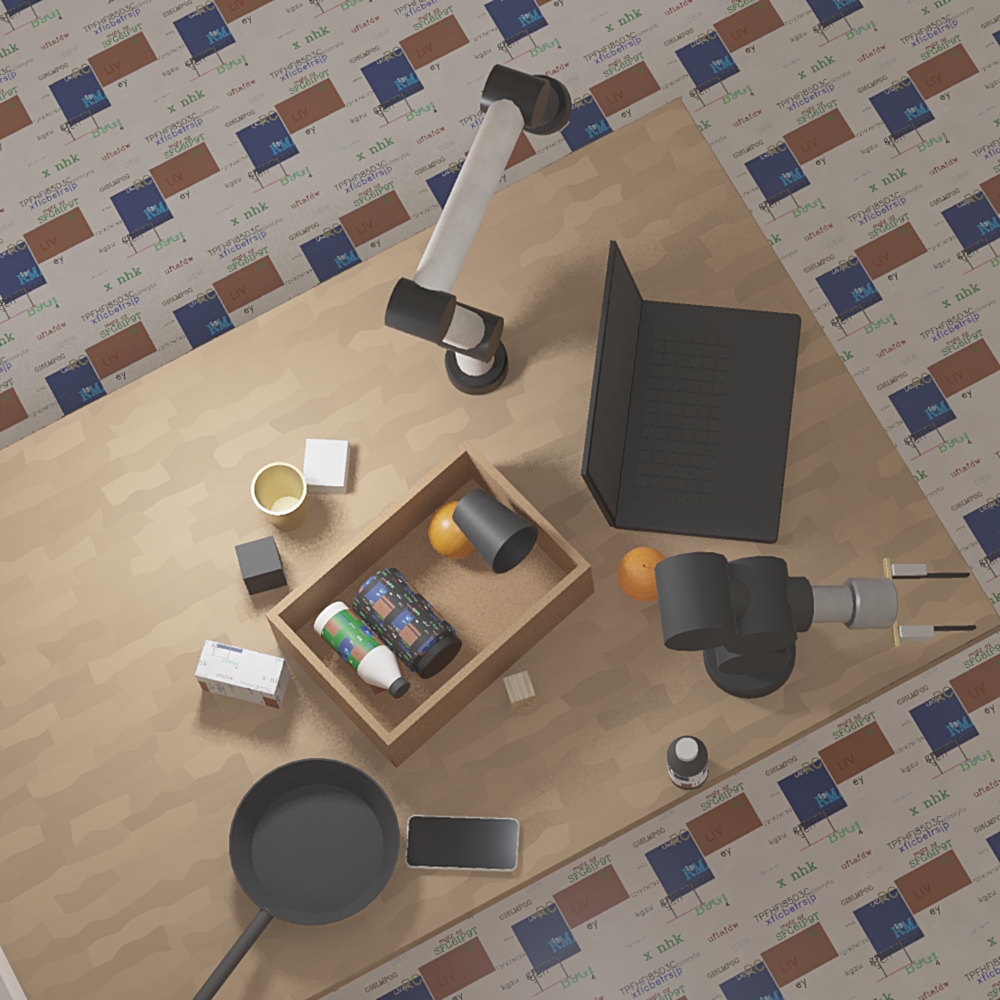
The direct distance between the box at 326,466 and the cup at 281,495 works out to 0.08 m.
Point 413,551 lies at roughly 5.53 m from the camera.
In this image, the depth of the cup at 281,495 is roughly 5.56 m.
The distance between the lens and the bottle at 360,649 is 5.36 m.
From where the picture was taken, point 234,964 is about 5.29 m away.
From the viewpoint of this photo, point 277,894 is 5.37 m away.
